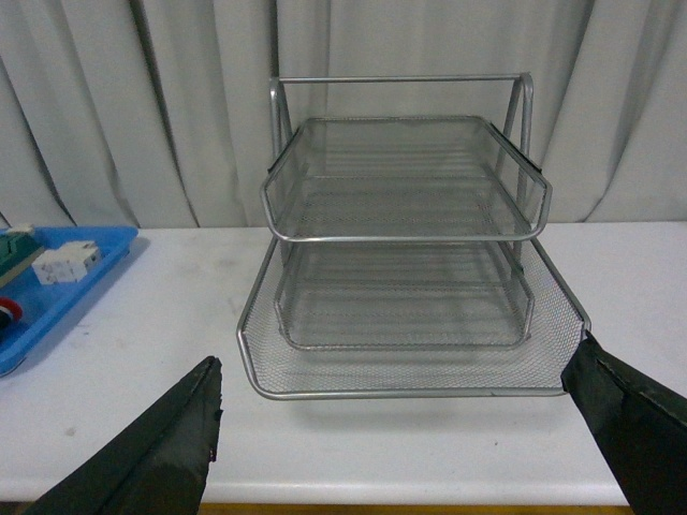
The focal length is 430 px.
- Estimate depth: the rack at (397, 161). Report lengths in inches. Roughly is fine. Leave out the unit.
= 26
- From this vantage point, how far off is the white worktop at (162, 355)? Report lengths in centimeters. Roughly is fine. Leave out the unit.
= 47
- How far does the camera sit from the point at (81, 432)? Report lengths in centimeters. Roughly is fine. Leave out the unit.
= 39
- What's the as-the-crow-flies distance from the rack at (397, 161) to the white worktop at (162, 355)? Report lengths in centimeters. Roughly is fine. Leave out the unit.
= 42
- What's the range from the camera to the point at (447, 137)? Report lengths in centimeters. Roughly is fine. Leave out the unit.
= 63
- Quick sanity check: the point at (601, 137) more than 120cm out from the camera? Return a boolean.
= false
